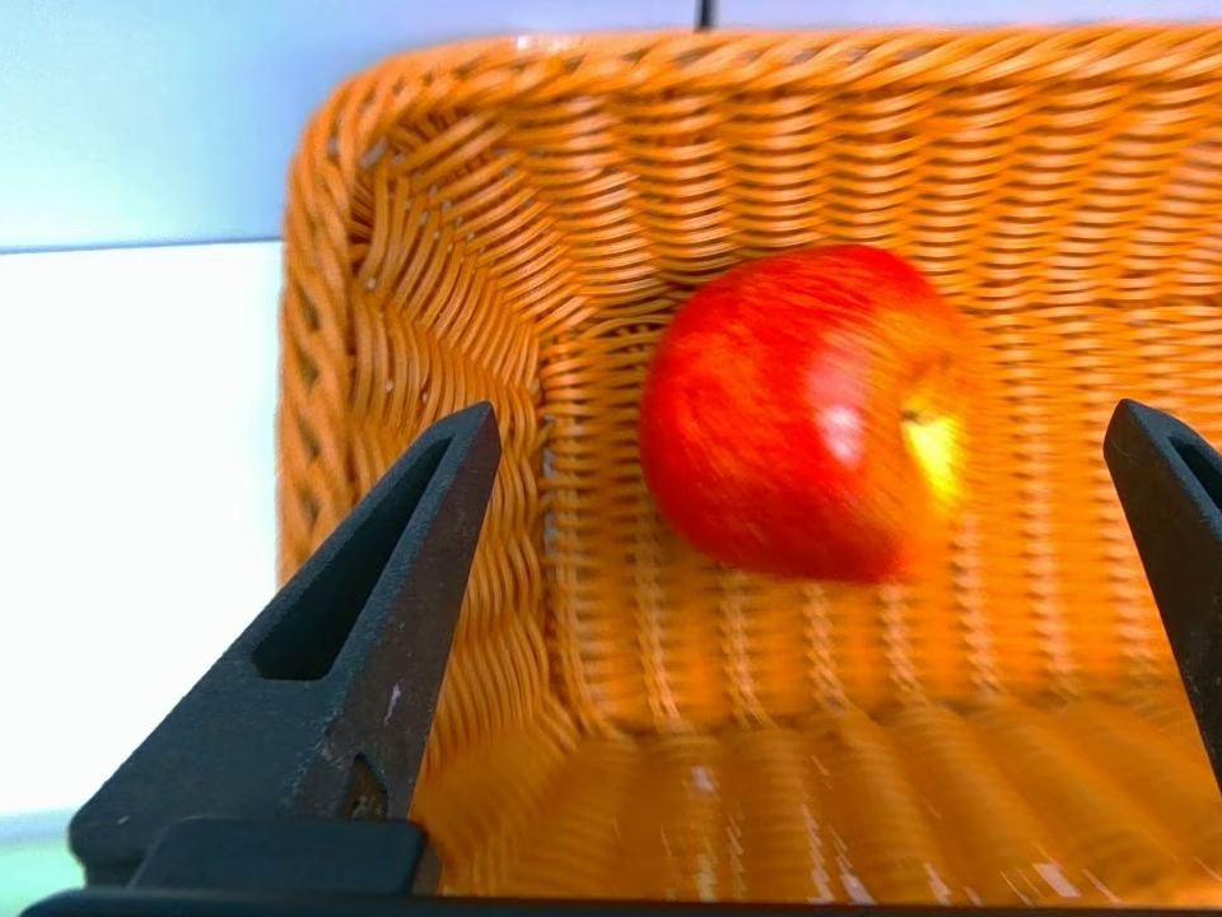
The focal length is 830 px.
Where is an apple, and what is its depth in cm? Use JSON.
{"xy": [803, 415], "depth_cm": 16.7}
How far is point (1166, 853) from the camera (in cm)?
17.0
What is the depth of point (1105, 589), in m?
0.244
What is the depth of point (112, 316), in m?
0.250
